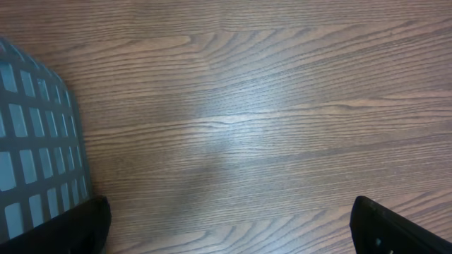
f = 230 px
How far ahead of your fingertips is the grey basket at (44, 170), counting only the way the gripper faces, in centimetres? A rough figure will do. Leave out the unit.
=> 9
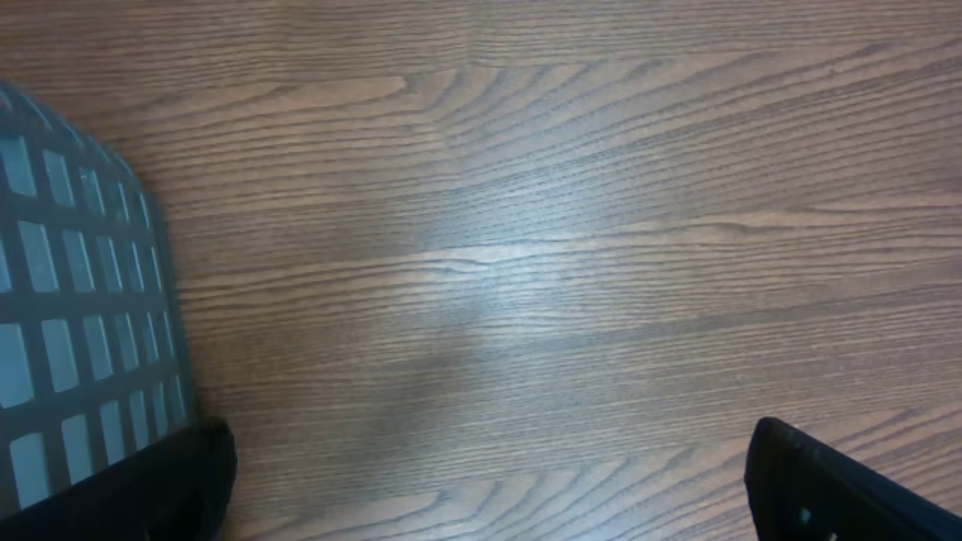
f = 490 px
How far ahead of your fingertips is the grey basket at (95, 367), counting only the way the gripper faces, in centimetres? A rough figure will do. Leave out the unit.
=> 9
